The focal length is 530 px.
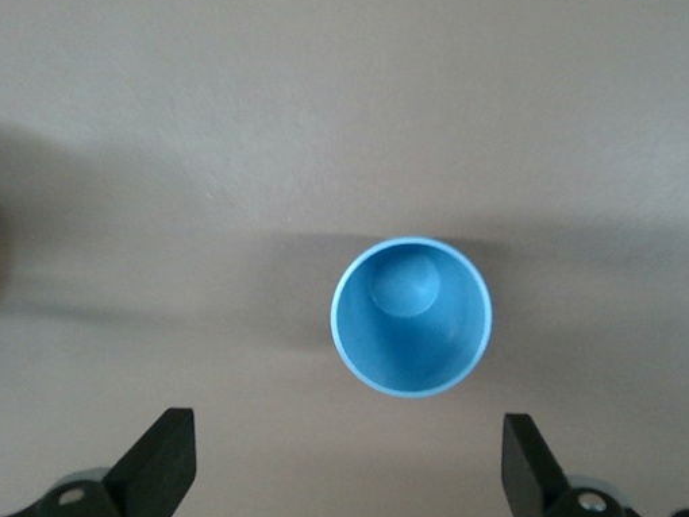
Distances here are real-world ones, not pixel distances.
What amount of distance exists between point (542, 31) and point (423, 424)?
0.278 metres

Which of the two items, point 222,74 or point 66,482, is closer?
point 66,482

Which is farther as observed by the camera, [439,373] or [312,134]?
[312,134]

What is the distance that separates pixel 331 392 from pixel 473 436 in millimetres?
105

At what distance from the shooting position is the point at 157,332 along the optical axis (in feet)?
1.227

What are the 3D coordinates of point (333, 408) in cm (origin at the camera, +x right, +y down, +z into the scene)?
(-0.7, 10.5, 37.2)

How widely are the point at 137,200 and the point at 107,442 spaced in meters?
0.175

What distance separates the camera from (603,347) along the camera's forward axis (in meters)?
0.351

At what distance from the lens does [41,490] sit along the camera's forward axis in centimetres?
39.7

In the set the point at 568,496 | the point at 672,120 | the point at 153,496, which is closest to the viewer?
the point at 568,496

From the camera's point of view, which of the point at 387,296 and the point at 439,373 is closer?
the point at 439,373

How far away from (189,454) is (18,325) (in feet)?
0.951

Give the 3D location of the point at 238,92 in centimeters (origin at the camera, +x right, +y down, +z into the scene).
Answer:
(-6.9, -11.0, 34.8)

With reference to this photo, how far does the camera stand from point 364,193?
1.149 feet

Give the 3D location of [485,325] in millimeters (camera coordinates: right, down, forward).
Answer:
(69, 33, 253)

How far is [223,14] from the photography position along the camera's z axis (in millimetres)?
342

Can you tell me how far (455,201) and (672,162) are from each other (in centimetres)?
14.7

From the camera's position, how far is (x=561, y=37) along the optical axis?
32.7 cm

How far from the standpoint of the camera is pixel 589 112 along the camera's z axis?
0.331 metres

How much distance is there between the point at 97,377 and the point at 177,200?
13.9 centimetres

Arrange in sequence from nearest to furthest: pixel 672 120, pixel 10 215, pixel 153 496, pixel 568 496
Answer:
pixel 568 496
pixel 153 496
pixel 672 120
pixel 10 215

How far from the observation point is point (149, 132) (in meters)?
0.356

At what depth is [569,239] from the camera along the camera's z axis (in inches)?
13.52
